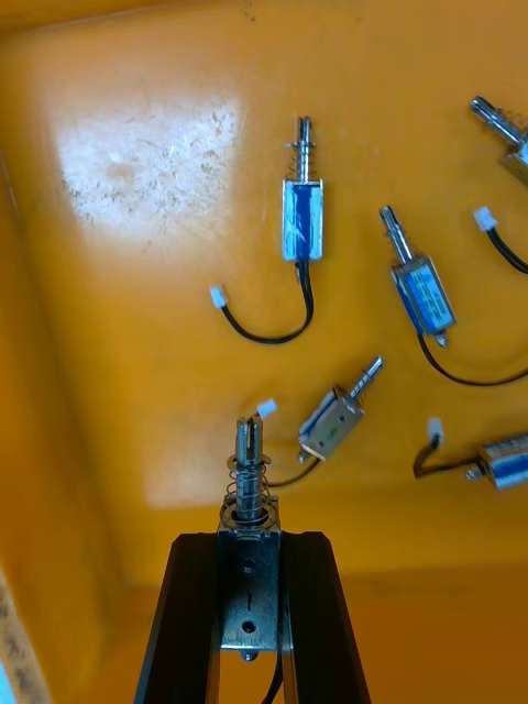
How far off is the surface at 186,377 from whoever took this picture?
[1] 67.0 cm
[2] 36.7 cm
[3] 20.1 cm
[3]
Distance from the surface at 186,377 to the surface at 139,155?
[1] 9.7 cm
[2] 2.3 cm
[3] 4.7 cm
[1]
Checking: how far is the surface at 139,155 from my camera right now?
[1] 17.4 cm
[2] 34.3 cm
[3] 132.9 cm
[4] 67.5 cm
[1]
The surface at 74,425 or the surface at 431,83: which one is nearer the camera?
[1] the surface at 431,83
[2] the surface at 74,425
[1]
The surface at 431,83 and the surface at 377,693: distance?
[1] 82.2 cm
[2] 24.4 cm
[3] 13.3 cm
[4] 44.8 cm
[2]
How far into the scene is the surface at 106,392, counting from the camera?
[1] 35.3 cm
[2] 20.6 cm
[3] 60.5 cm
[2]
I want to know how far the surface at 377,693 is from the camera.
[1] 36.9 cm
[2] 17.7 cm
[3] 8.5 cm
[2]
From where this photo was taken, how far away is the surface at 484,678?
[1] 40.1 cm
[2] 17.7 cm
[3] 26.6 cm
[2]
